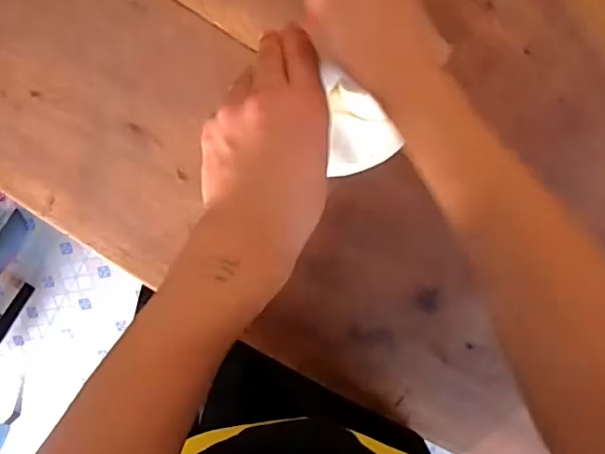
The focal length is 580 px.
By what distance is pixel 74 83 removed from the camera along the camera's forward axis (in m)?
0.423

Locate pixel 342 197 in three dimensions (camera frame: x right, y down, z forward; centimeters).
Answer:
(3.4, -2.5, 48.4)

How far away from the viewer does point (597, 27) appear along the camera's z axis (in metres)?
0.430

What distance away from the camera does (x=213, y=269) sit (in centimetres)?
29.8

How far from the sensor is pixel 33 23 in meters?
0.404

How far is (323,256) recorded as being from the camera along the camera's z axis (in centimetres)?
49.3

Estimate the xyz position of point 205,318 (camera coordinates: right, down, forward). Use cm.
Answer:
(-5.0, 4.7, 29.0)

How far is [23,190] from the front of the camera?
1.470 ft

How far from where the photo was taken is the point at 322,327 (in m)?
0.513

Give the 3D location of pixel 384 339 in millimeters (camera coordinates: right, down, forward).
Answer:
(77, 106, 529)

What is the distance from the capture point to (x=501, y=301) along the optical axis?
9.87 inches

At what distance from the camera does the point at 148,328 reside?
28.8cm
